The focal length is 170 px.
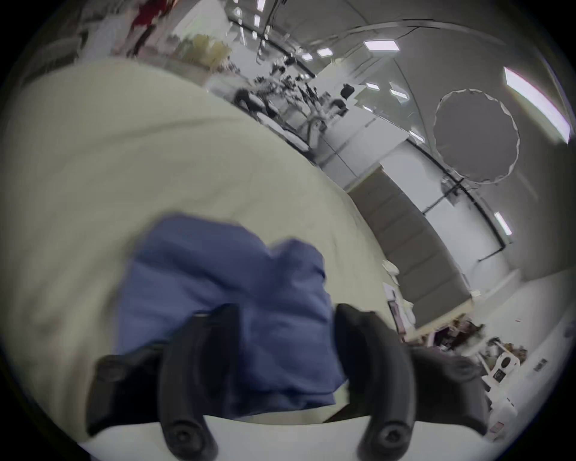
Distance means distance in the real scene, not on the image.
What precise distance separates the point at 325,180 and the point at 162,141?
925 millimetres

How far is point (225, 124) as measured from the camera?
18.22 inches

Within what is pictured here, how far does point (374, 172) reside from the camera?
1205 millimetres

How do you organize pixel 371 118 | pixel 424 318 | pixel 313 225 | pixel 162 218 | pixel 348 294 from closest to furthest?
pixel 162 218 → pixel 348 294 → pixel 313 225 → pixel 424 318 → pixel 371 118

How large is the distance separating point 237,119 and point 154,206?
24.08 inches

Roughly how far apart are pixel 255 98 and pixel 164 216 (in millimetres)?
3775

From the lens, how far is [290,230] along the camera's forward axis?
1.135 ft

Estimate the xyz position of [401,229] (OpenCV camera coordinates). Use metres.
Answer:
(0.698, -0.009, 0.901)

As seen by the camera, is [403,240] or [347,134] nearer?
[403,240]

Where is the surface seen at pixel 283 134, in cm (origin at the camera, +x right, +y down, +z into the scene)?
(-3.4, -75.6, 120.7)

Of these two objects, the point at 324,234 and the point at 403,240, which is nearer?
the point at 324,234

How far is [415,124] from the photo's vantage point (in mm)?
5800

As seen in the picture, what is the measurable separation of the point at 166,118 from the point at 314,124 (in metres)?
2.50

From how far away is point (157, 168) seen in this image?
18.6 centimetres

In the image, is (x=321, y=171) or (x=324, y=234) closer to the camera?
(x=324, y=234)

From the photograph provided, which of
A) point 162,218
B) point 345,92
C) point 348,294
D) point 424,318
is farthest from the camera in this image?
point 345,92

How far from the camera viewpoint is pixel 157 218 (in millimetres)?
153

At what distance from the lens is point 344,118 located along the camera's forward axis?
3.41m

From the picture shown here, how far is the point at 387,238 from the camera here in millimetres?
956

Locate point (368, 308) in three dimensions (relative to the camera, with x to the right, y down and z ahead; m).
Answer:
(0.218, 0.212, 0.401)

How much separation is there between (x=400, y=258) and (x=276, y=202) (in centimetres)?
86.1

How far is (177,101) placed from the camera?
1.111 ft

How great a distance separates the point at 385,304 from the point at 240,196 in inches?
23.42
